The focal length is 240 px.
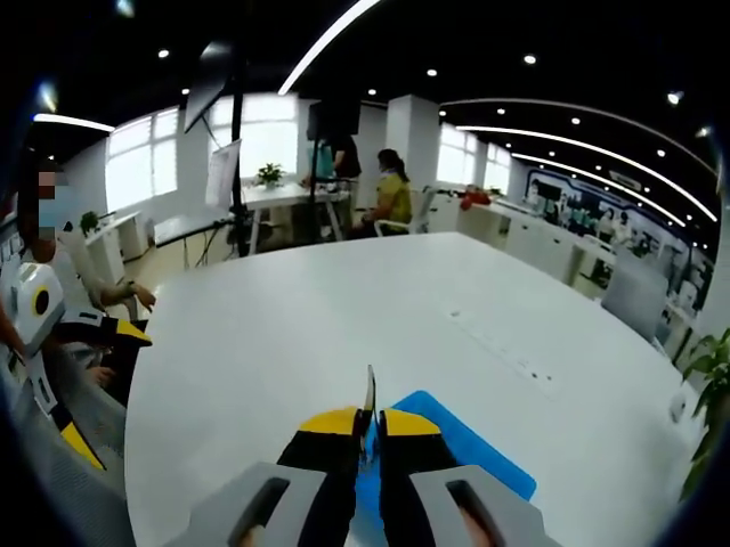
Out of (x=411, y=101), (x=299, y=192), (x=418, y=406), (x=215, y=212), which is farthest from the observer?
(x=411, y=101)

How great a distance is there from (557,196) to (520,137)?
1713 mm

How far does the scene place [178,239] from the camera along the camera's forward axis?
0.50 metres

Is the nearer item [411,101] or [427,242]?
[427,242]

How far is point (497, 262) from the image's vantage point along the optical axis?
29.66 inches

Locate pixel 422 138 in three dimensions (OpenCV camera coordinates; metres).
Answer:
(0.885, -2.459, 3.261)

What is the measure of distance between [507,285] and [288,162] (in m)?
4.29

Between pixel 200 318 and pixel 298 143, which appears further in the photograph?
pixel 298 143

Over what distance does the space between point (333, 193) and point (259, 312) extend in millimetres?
1924

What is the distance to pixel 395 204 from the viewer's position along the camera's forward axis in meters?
1.93

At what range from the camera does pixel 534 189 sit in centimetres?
398.8

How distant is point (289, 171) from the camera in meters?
3.82

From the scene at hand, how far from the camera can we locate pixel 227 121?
2.76m

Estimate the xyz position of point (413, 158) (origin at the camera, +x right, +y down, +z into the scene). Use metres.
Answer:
(0.730, -2.105, 3.395)

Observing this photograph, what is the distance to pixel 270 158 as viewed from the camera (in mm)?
3526

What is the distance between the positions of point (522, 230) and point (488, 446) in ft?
8.49

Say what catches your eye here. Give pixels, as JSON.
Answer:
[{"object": "tweezers", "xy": [367, 410]}]

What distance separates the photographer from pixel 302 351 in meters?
0.34
